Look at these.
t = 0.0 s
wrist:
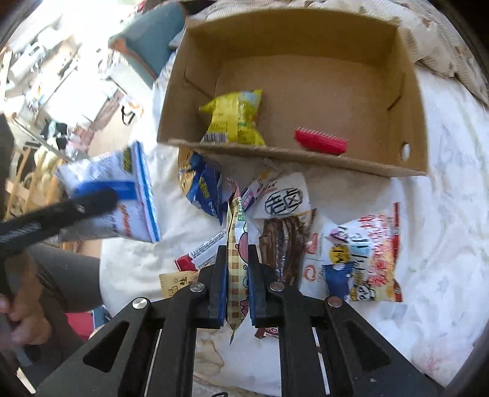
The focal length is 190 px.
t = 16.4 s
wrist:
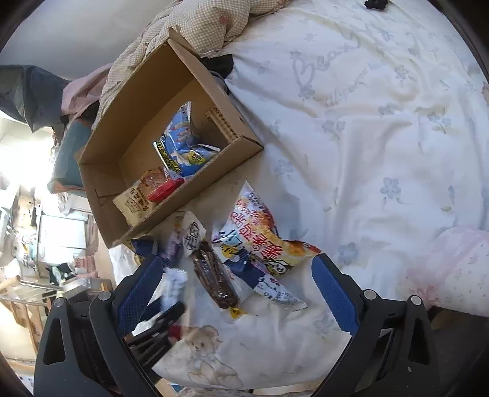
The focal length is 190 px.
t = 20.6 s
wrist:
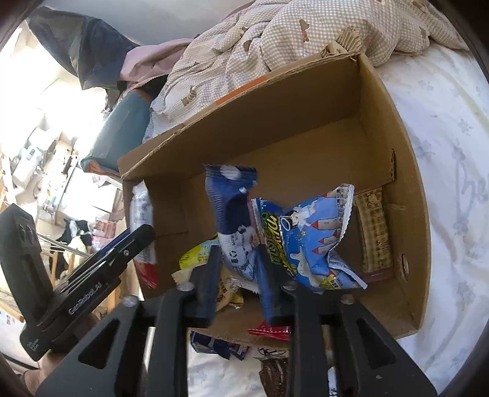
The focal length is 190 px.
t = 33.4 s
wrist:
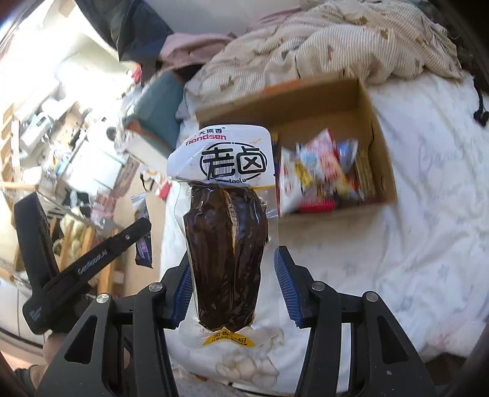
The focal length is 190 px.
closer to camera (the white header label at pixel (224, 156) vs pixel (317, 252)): the white header label at pixel (224, 156)
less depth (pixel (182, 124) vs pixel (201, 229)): pixel (201, 229)
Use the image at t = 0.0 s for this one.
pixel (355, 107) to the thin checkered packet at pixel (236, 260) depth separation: 95 millimetres
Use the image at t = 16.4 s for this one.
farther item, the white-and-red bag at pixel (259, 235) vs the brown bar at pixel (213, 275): the brown bar
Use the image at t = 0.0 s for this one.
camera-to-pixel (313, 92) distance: 216 millimetres
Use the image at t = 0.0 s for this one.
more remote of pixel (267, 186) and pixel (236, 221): pixel (267, 186)
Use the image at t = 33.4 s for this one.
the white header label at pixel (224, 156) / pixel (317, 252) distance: 231 millimetres
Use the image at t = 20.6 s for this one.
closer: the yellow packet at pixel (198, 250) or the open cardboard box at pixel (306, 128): the open cardboard box
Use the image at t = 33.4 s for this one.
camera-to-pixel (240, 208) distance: 110 millimetres
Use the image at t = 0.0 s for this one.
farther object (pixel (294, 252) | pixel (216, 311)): pixel (294, 252)
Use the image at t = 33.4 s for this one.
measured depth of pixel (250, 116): 306 millimetres
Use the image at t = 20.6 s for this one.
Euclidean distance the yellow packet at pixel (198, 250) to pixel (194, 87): 474 millimetres
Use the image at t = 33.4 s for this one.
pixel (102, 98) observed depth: 2135 millimetres
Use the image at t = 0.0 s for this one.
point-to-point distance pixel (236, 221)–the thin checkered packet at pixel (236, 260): 25 millimetres
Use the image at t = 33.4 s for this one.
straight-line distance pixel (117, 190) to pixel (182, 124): 2066 millimetres
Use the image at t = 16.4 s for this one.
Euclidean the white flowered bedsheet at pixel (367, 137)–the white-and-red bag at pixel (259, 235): 147 millimetres
